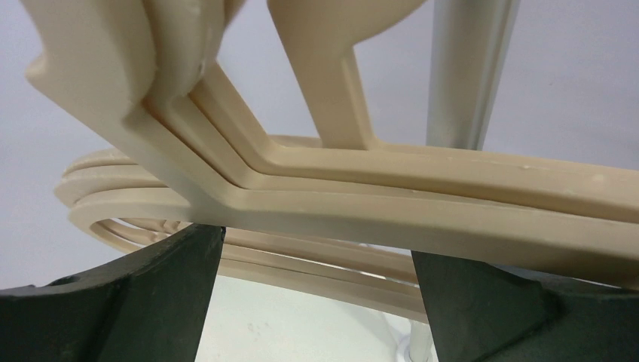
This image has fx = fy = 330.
> In this picture, how far from the camera is pixel x=217, y=246 (metres)? Answer in a sentence.
The range from the camera to pixel x=217, y=246 is 0.139 m.
> Along the viewing direction, how far away is pixel x=323, y=222 (metres)? Answer in a sentence.
The camera's distance to pixel x=323, y=222 comes out to 0.099 m.
> If I'm looking through this camera, how far away is pixel x=191, y=173 (metres)? Answer in a sentence.
The camera is separated from pixel x=191, y=173 by 0.099 m.
> What's the distance to pixel x=284, y=323 from the camera position (metres)? Answer in a sentence.
The camera depth at pixel x=284, y=323 is 0.517 m.
> Pixel x=100, y=256 or pixel x=615, y=210, farther from camera? Answer in a sentence.
Out of pixel x=100, y=256 and pixel x=615, y=210, the one further from the camera is pixel x=100, y=256.
> Estimate the camera's range to pixel x=574, y=286. In metres, please. Answer in a sentence.
The distance from the camera to pixel x=574, y=286 is 0.068 m.
> Measure how far pixel x=191, y=173 and pixel x=217, y=246 are from each other. In metres, please. Answer in a sentence.
From pixel x=191, y=173 to pixel x=217, y=246 it is 0.051 m.
